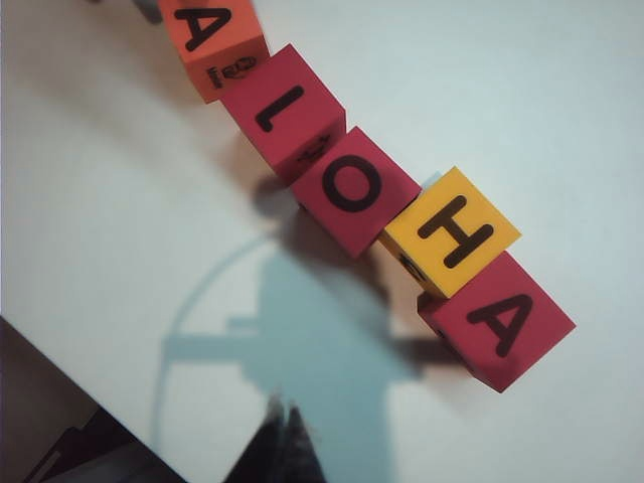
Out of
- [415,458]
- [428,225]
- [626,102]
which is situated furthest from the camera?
[626,102]

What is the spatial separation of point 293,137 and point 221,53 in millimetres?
65

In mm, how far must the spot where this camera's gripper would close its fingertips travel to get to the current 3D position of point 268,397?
193

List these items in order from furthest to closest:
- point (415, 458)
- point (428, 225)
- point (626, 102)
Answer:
point (626, 102) → point (415, 458) → point (428, 225)

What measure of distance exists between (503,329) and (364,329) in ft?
0.28

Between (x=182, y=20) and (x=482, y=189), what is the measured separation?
0.20m

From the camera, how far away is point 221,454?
275mm

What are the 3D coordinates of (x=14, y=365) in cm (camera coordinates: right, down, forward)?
(-72.4, 29.1, 105.9)

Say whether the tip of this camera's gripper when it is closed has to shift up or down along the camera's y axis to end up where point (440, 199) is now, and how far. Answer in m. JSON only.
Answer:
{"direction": "up", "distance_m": 0.058}

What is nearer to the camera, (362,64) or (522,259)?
(522,259)

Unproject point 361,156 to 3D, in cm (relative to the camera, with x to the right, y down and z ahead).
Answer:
(1.8, -4.4, 24.3)

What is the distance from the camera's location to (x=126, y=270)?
0.29 meters

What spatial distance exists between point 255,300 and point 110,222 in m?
0.11

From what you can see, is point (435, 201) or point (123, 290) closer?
point (435, 201)

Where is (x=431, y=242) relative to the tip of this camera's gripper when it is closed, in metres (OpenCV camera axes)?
(0.062, -0.036, 0.140)

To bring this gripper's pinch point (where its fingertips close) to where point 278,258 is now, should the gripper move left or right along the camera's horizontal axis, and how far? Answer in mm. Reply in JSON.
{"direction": "left", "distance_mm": 22}

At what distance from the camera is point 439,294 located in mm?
244

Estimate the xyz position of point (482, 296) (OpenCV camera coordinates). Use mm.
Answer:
(78, 28, 231)

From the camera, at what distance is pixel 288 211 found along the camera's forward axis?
0.959 feet

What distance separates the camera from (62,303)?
0.958 feet

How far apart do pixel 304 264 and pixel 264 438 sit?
203 millimetres

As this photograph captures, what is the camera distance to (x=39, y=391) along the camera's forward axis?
3.443ft

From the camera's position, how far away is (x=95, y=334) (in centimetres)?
28.8

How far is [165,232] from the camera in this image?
0.966 ft

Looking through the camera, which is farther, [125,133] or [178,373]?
[125,133]

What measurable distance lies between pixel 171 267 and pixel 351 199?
12.9cm

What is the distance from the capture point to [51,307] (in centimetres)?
29.2
